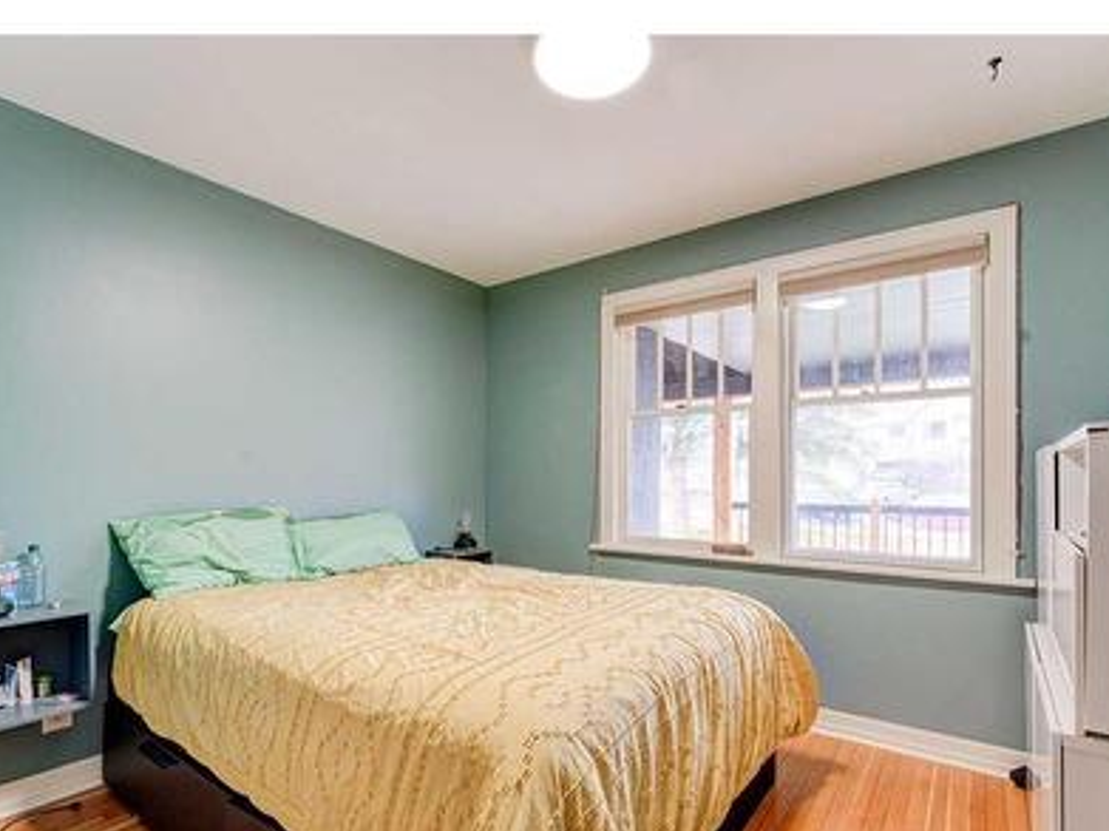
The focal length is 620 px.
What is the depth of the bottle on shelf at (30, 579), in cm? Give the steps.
Edges: (31, 543), (30, 608)
Physical size: about 23.7 cm
Size in pixels = sqrt((31 - 30)^2 + (608 - 543)^2) = 65 px
Depth = focal length * physical size / size in pixels = 620 * 23.7 / 65 = 226.1 cm
